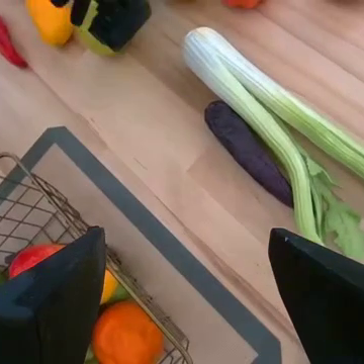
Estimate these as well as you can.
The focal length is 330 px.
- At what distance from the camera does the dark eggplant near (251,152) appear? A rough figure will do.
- I'd say 36 cm.
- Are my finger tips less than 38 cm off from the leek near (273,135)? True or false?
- True.
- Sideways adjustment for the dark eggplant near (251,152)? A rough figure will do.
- Something like 9 cm right.
